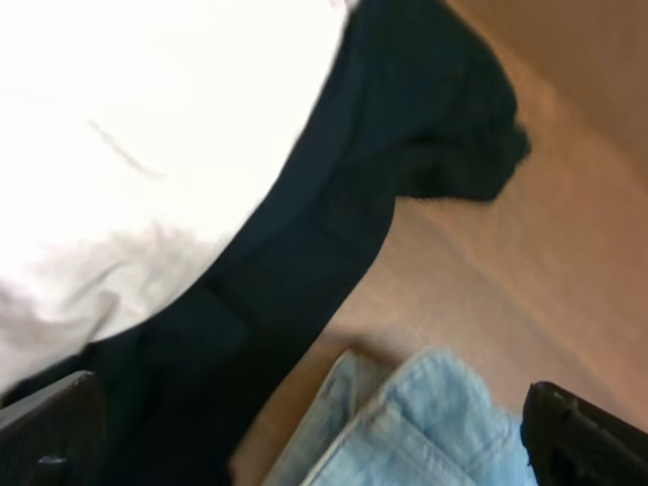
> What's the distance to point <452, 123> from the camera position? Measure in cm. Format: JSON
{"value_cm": 30.4}
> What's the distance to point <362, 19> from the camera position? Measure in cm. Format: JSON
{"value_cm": 30.6}
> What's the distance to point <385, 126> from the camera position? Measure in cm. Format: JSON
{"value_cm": 29.1}
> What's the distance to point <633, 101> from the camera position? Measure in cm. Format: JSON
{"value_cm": 30.0}
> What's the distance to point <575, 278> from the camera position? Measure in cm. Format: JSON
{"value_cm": 31.9}
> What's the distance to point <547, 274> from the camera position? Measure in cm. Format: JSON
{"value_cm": 31.6}
